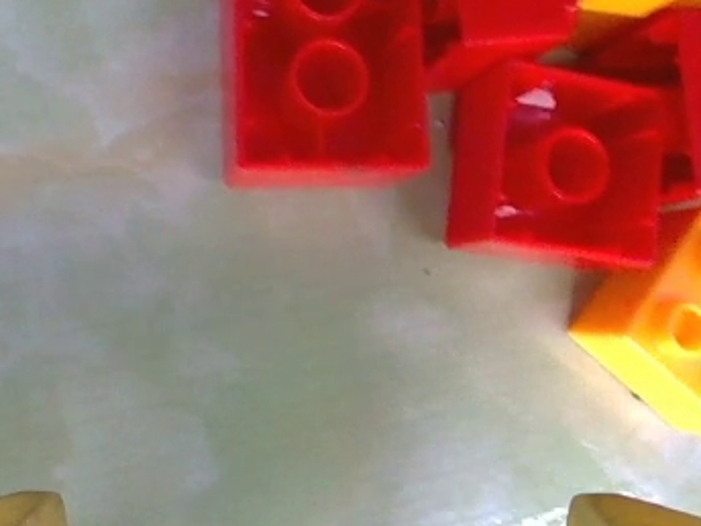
Viewing this photo upside down, on which side of the red one-stud brick at x=561, y=164 does the orange-yellow four-stud brick at x=697, y=323 appear: right or left? -> left
If this photo were rotated 360 degrees, which side would the red one-stud brick at x=561, y=164 be on, right or left? -> right
Were the photo printed and hung upside down on a wall, which of the orange-yellow four-stud brick at x=697, y=323 or the red one-stud brick at x=561, y=164 would be seen nearer the ceiling? -> the orange-yellow four-stud brick
